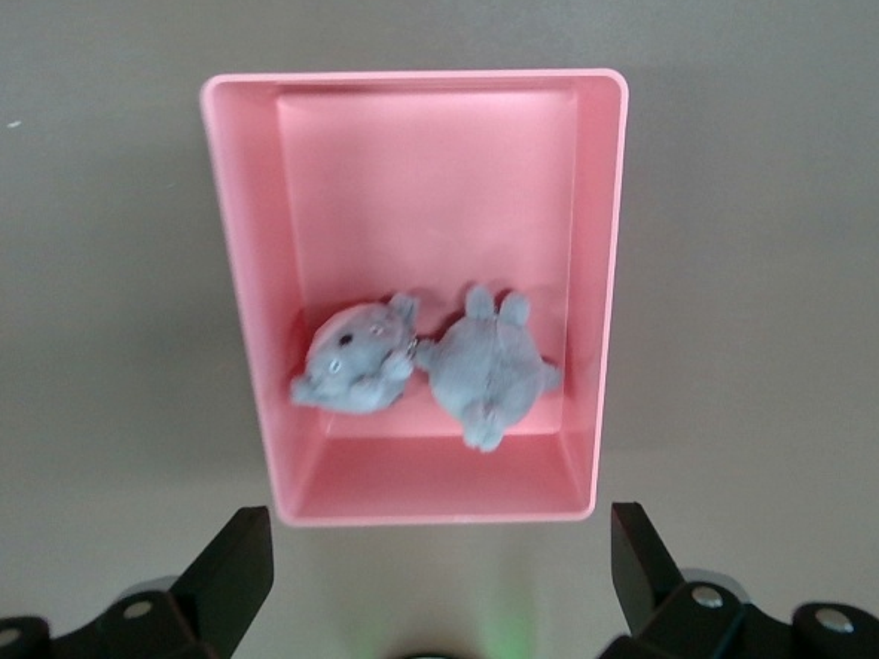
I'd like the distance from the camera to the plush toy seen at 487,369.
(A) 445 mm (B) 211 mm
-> (A)
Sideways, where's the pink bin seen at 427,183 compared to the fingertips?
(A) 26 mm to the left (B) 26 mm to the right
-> (A)
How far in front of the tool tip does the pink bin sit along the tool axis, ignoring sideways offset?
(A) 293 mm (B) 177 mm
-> (A)
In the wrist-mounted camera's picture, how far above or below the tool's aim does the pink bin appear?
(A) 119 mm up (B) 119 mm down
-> (A)
